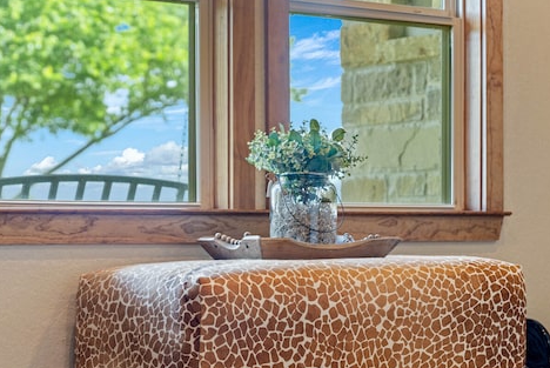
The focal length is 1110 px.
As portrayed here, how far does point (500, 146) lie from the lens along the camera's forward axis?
4.66 meters

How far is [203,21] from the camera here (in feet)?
13.3

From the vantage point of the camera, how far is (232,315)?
10.3 ft

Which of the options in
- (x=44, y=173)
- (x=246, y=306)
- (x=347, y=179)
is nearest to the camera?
(x=246, y=306)

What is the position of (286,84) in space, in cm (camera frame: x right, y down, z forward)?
(4, -37, 413)

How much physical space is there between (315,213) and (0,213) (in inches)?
40.2

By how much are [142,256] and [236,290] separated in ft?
2.51

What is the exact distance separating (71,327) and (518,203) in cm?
205

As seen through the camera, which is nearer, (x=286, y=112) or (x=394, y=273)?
(x=394, y=273)

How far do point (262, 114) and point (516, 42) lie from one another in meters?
1.31

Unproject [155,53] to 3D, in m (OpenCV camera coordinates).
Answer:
(-0.43, -0.47, 3.97)

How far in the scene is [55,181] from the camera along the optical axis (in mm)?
3790

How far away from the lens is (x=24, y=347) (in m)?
3.62

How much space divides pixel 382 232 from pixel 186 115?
914 millimetres

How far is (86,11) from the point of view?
3.86 metres

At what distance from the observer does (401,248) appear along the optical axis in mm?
4391

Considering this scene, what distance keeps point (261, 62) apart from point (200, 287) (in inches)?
48.5

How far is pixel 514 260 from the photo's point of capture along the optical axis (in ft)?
15.4

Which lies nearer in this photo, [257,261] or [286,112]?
[257,261]

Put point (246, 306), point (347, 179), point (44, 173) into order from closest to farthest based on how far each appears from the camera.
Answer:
point (246, 306)
point (44, 173)
point (347, 179)

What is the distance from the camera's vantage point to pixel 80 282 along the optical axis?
143 inches

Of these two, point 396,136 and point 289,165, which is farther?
point 396,136

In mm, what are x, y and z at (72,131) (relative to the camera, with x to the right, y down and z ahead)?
(-694, -181, 3810)
